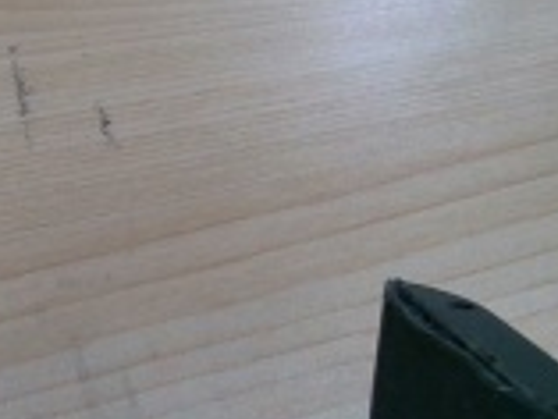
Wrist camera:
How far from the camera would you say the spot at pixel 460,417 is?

Estimated at 8.9 cm.

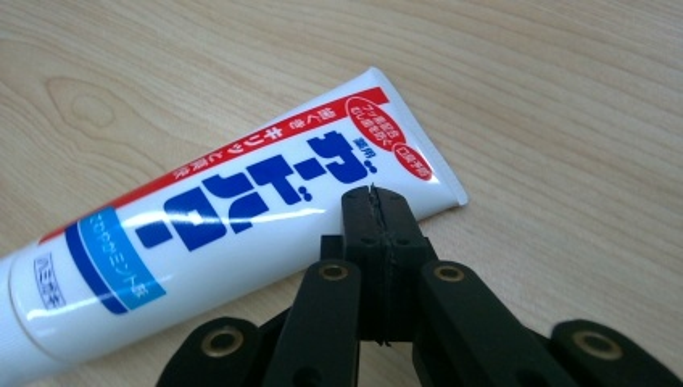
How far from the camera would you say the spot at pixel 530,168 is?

Estimated at 12.5 cm.

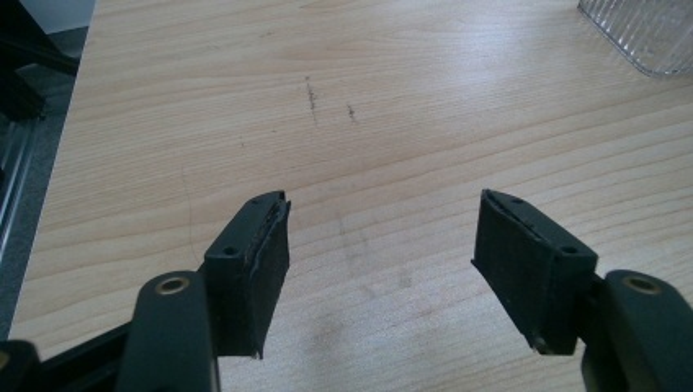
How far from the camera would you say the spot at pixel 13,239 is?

Estimated at 90.8 cm.

